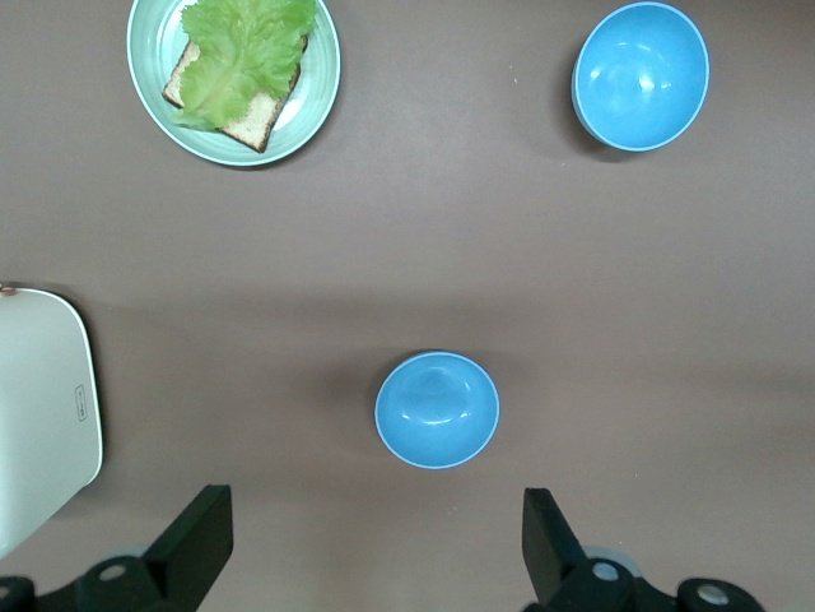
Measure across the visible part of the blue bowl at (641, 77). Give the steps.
Actual size ≈ 12.8 cm
Opposite edges: (580, 55), (704, 97)
Size in pixels = sqrt((704 - 580)^2 + (97 - 55)^2) = 131 px
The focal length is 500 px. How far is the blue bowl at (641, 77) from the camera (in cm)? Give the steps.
Depth = focal length * actual size / size in pixels = 500 * 12.8 / 131 = 48.9 cm
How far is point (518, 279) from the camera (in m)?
0.554
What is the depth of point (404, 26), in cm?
48.7
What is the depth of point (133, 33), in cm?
45.8
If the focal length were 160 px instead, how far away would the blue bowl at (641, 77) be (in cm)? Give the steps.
Depth = focal length * actual size / size in pixels = 160 * 12.8 / 131 = 15.6 cm
